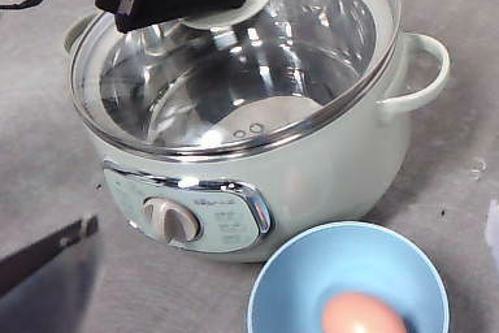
What is the distance between the camera and the steamer near x=329, y=158, in cm? Round it. Spell it out.
thirty-seven centimetres
In the left-right direction, how far is the blue plate near x=272, y=328 from the fingers, in cm? Round it. Spell it out.
two centimetres left
How far do I need to slide sideways to line up with the egg near x=365, y=328, in cm? Round it. Spell it out.
four centimetres right
If the hand keeps moving straight where it points, how far until the fingertips are level with the egg near x=365, y=328, in cm? Round it. Spell it out.
seventeen centimetres
